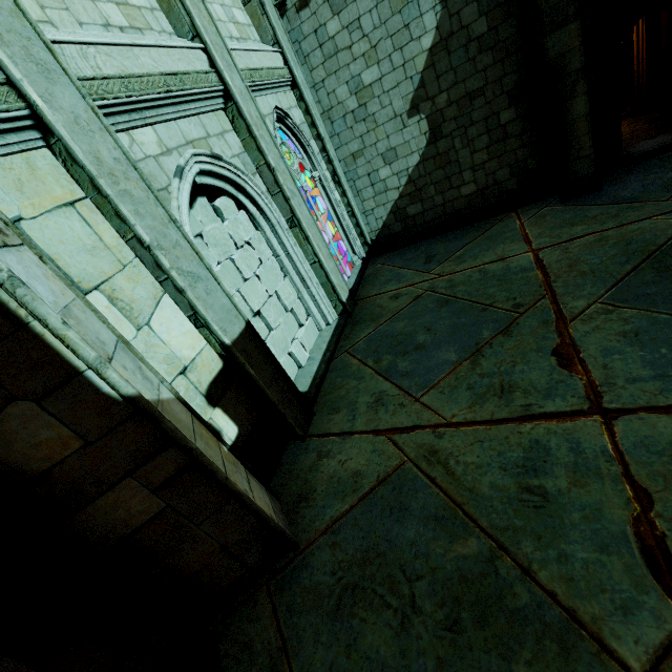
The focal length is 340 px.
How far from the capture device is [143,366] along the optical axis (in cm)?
328

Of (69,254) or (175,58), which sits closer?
(69,254)

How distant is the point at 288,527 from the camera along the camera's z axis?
4133mm

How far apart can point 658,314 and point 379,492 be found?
4.11 m

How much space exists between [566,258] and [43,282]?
7.17m

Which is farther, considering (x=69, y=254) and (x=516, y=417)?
(x=516, y=417)

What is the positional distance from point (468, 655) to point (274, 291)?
5.62m

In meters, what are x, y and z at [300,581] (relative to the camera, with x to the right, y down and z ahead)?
(-0.38, 2.63, 3.61)

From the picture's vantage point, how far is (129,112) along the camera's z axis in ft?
13.2

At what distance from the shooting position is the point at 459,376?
488 cm

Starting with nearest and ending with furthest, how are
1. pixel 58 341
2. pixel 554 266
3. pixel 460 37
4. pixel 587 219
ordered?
pixel 58 341, pixel 554 266, pixel 587 219, pixel 460 37

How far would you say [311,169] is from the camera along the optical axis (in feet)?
28.4

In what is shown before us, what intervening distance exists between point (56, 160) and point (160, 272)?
135cm

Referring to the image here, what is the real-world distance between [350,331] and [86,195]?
5004 mm

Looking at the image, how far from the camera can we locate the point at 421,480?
3885 millimetres

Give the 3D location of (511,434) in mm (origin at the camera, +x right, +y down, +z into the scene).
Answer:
(2008, 1121, 3836)

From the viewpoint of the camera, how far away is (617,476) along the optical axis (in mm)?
3066

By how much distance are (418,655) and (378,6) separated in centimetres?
1064

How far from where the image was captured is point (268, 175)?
6.29 meters

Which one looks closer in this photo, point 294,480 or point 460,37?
point 294,480

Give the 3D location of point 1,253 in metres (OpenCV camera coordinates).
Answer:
(-2.25, -0.55, 2.26)

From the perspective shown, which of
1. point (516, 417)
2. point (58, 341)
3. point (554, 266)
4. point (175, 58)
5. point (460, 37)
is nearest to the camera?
point (58, 341)

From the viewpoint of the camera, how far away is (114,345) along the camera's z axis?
298 centimetres
